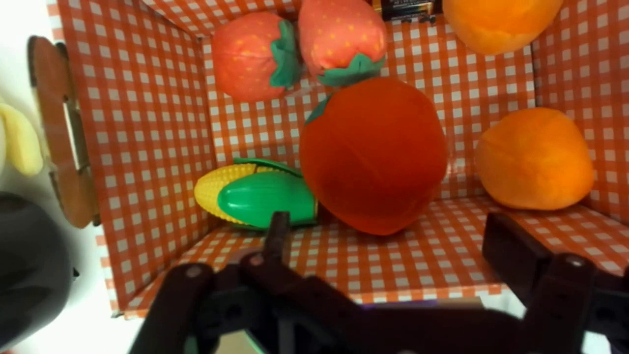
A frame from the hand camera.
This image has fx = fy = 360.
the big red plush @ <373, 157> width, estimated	6.8 cm
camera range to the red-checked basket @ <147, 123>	19.5 cm
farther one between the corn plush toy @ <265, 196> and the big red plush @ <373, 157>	the corn plush toy
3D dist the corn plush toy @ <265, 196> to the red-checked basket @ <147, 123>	7.5 cm
